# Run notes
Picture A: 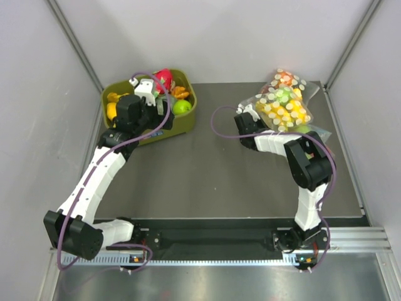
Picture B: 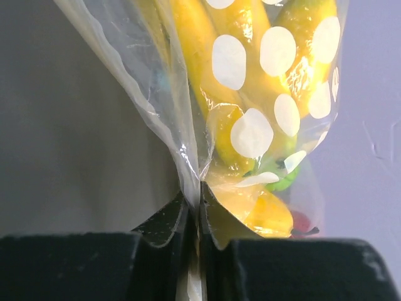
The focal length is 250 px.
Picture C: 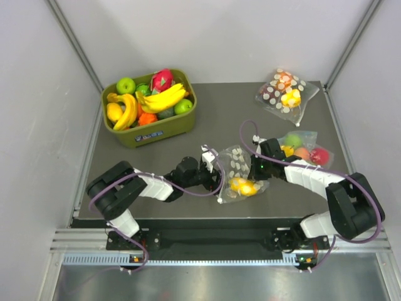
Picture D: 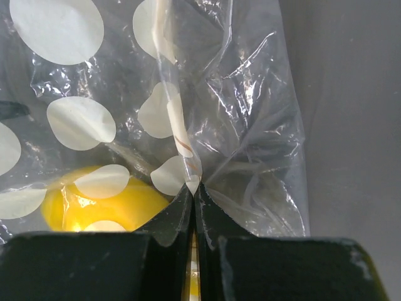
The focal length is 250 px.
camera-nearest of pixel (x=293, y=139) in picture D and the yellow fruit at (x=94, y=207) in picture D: pixel (x=293, y=139) in picture D
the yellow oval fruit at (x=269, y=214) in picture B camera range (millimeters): 200
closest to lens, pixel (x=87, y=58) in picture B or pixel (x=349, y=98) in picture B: pixel (x=87, y=58) in picture B
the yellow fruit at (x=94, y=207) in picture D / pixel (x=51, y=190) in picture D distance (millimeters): 31
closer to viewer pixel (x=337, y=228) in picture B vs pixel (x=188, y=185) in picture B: pixel (x=188, y=185) in picture B
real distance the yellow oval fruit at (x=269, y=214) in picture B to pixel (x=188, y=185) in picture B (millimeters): 100
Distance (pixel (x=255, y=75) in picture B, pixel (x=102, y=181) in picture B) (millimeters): 124
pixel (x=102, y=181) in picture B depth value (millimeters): 163
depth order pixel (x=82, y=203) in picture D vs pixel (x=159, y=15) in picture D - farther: pixel (x=82, y=203) in picture D
